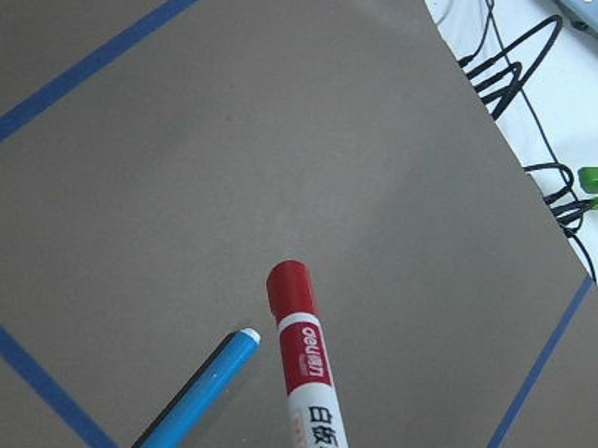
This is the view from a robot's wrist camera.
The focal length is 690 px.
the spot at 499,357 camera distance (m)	0.553
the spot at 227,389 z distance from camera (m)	0.413
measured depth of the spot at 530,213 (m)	0.602
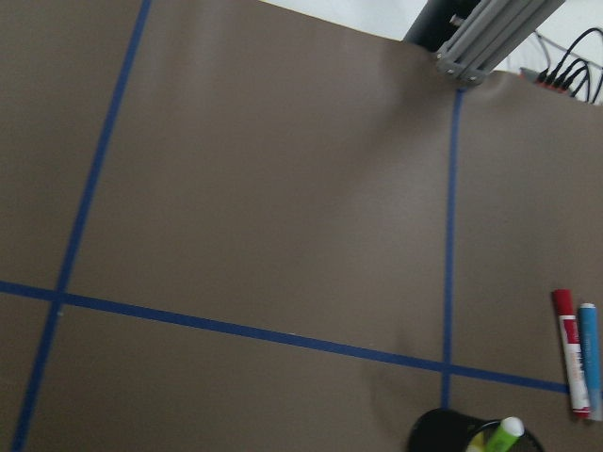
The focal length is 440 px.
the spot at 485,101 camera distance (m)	0.570
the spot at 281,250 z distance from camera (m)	0.471
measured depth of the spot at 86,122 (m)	0.464
